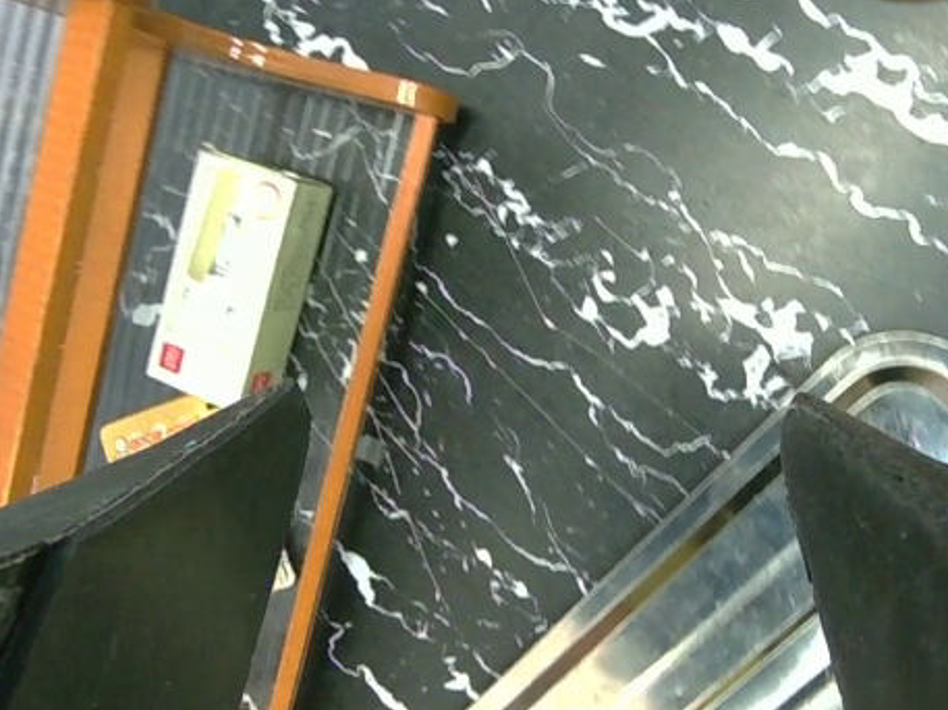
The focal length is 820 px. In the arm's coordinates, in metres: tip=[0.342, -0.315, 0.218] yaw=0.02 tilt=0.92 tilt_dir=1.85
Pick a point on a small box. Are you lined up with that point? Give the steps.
Small box: at (254, 221)
Where the gripper would land if lowered vertically: (700, 348)
Gap right in the picture ≈ -0.192 m
Gap up in the picture ≈ 0.055 m
Picture right, in the arm's axes = (cos(yaw), sin(yaw)) = (cos(0.02), sin(0.02)) = (1.000, 0.020)
Picture up, in the arm's axes = (-sin(yaw), cos(yaw)) = (-0.020, 1.000)
Move = gap right · picture right + gap up · picture up = -0.192 · (1.000, 0.020) + 0.055 · (-0.020, 1.000) = (-0.193, 0.051) m
Target = tip + move = (0.342, -0.315) + (-0.193, 0.051) = (0.149, -0.264) m
Length of the move = √((-0.193)² + 0.051²) = 0.200 m
Lined up (within 0.02 m)? 0.200 ≥ 0.02, so no
